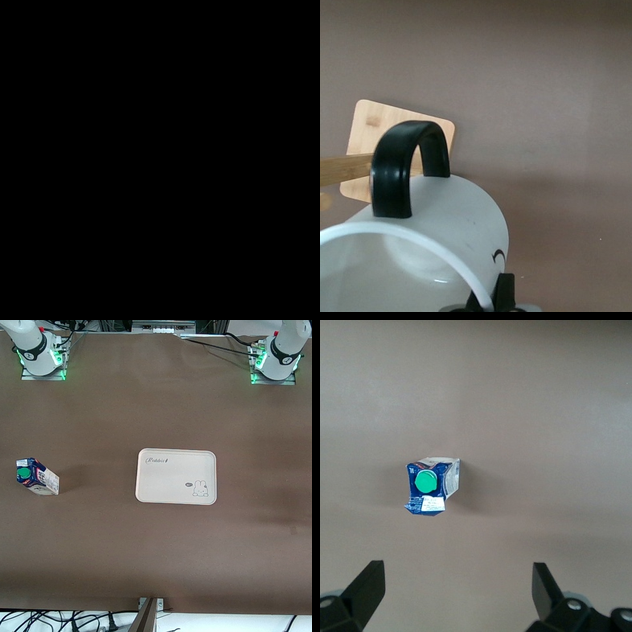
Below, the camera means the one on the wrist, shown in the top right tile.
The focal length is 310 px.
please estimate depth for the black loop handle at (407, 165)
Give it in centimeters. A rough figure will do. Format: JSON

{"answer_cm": 13}

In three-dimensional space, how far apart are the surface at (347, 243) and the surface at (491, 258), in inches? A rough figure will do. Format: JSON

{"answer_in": 3}

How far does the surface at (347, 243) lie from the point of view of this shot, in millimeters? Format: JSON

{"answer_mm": 162}

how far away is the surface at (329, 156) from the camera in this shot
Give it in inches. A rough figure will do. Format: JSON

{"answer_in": 21}

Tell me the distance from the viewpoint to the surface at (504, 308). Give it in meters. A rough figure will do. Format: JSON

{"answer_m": 0.12}

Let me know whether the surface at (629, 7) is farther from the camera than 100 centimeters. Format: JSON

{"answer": false}

